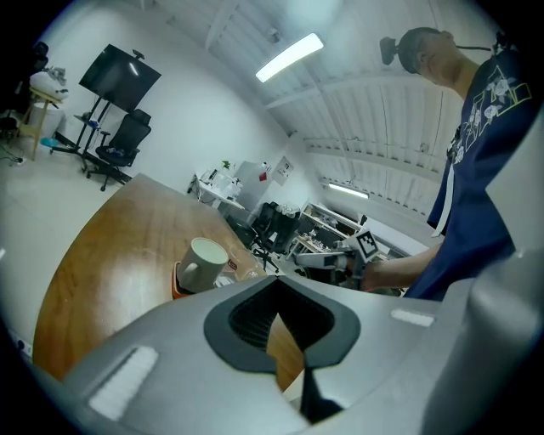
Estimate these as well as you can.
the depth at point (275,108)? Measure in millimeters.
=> about 2633 millimeters
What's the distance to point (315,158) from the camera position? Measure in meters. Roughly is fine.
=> about 3.63 meters
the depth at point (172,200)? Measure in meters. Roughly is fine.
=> about 0.61 meters
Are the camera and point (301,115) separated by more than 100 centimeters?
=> yes
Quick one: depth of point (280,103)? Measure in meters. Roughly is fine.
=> about 2.20 meters
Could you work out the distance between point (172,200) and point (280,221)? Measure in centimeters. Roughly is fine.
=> about 172 centimeters
